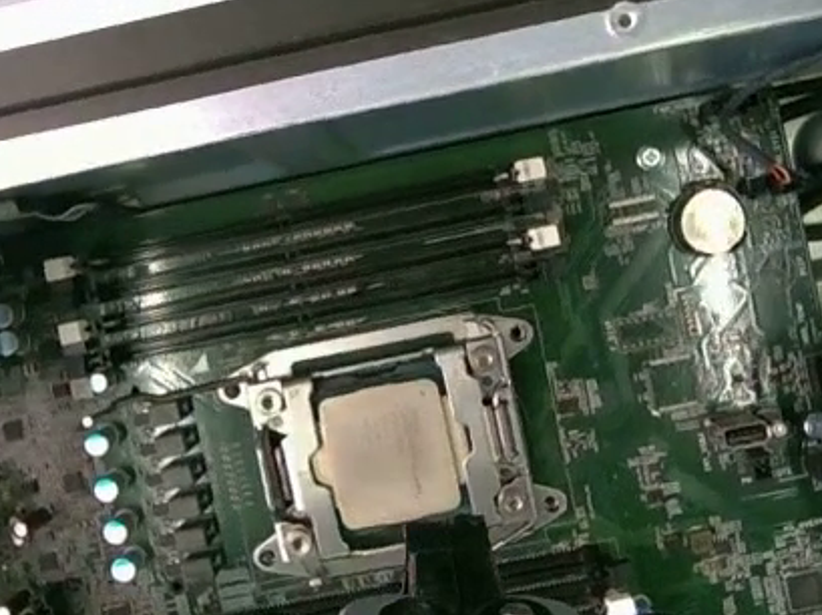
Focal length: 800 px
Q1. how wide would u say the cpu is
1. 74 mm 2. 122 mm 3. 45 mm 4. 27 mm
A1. 3

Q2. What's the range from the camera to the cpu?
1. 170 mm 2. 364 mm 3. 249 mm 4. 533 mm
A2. 3

